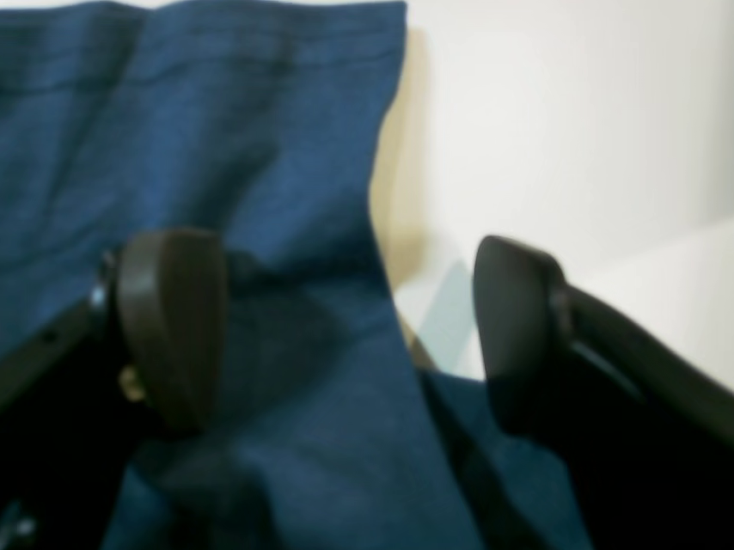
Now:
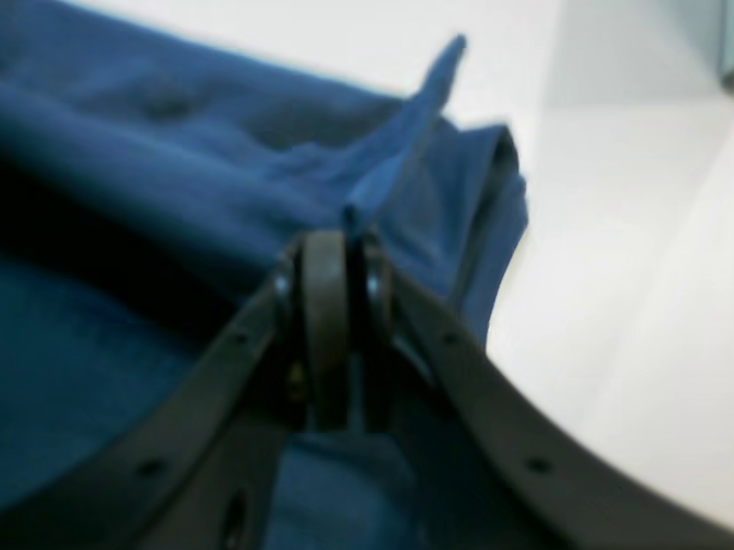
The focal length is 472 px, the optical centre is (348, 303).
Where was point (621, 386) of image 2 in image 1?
out of view
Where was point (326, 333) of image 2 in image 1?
moved
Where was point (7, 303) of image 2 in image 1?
out of view
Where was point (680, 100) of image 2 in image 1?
out of view
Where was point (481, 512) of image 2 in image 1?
on the gripper
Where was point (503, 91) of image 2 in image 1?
[607, 211]
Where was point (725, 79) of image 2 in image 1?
out of view
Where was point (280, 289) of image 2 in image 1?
on the gripper
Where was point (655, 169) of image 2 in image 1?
out of view
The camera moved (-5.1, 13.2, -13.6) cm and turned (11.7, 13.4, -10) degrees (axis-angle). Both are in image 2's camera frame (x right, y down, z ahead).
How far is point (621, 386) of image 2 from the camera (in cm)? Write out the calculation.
In image 1: out of view, so can't triangulate
Depth by eye: about 26.1 cm
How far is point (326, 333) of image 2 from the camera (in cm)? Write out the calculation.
In image 1: it moved, so can't triangulate
Depth by eye: about 9.5 cm
